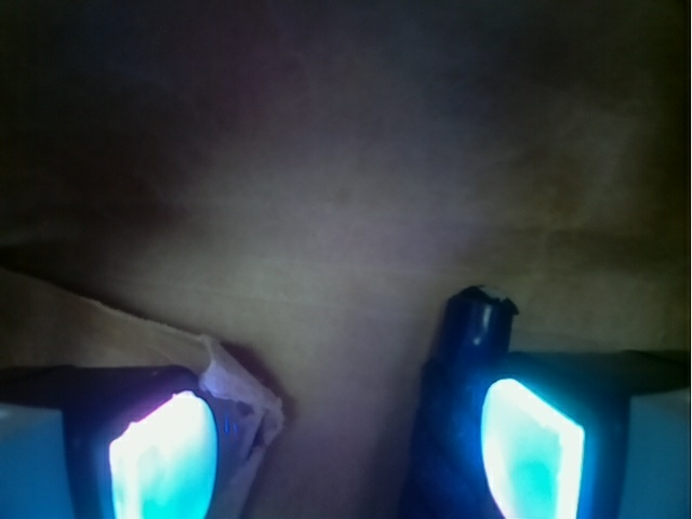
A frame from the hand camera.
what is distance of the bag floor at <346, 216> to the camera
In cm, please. roughly 7.7 cm
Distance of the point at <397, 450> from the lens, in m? roughly 0.071 m
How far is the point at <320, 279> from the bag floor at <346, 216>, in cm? roughly 1.5 cm
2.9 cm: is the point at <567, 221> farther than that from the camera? yes
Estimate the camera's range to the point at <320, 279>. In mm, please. roughly 77 mm
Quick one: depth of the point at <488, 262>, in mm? roughly 72 mm
